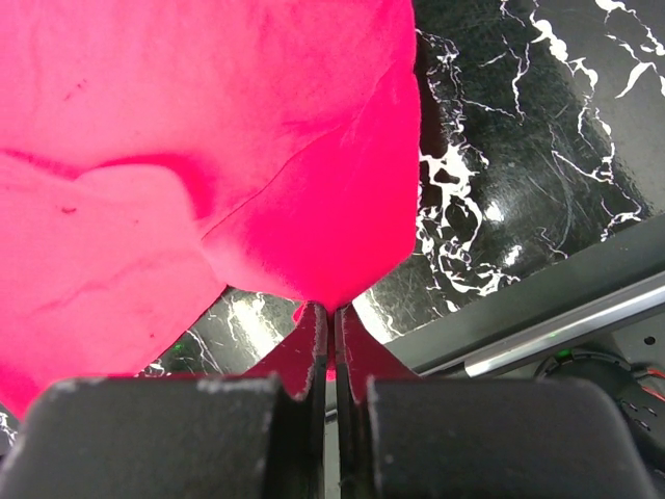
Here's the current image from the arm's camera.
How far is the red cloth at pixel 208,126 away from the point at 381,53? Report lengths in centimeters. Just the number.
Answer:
14.9
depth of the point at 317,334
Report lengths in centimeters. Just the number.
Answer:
10.6
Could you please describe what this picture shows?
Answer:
A gripper is pinching the edge of a bright pinkish-red cloth spread over a black marble-patterned surface with white veins.
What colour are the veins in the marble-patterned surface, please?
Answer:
White
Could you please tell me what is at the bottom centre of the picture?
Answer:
The gripper's two fingers
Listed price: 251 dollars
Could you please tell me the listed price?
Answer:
251 dollars
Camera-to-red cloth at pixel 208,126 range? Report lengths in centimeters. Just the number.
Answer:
33.0
